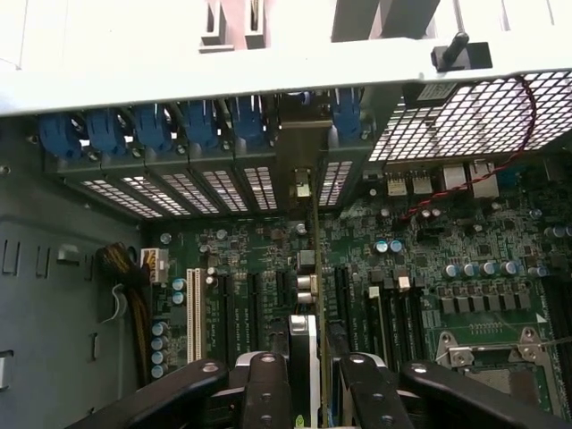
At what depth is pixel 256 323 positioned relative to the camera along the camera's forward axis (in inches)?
9.59

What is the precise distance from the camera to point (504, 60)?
4.59 inches

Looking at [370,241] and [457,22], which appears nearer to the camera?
[370,241]

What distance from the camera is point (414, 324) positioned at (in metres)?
0.24

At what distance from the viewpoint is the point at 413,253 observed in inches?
9.85

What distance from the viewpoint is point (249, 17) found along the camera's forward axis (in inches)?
11.62

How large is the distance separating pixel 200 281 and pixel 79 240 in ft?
0.27

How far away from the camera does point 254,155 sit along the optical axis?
156mm

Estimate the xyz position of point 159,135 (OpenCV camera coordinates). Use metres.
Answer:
(-0.053, -0.035, 0.147)

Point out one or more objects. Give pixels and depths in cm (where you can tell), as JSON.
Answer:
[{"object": "gpu", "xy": [308, 267]}, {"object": "blue slot clips", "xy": [152, 130], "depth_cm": 14.6}, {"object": "motherboard", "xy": [465, 267], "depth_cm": 23.9}]

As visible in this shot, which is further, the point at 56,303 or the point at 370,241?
the point at 370,241

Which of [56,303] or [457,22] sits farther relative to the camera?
[457,22]

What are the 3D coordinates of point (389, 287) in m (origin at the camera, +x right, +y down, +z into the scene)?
(0.068, 0.044, 0.228)

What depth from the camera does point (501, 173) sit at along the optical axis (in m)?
0.25

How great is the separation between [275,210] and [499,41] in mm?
166

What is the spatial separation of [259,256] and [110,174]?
0.395ft

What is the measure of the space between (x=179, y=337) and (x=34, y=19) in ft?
1.07

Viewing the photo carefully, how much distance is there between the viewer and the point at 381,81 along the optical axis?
4.55 inches
